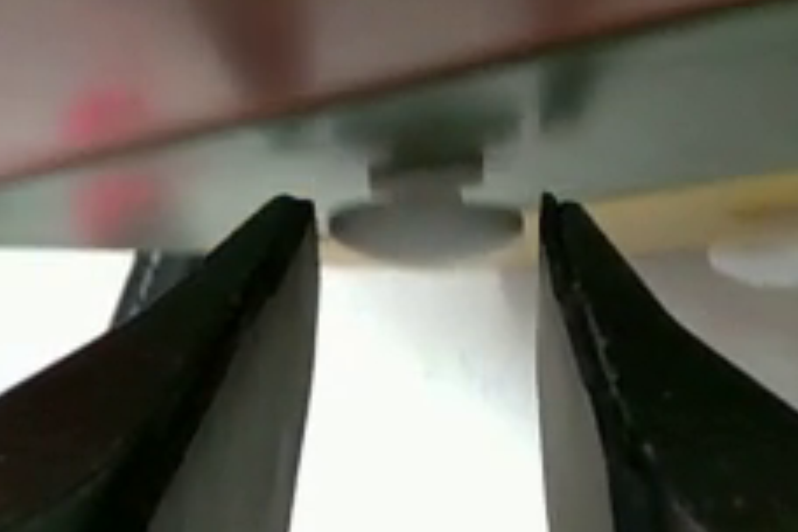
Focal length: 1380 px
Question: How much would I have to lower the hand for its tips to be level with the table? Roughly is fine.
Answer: 113 mm.

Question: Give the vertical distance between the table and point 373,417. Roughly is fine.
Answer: 0 mm.

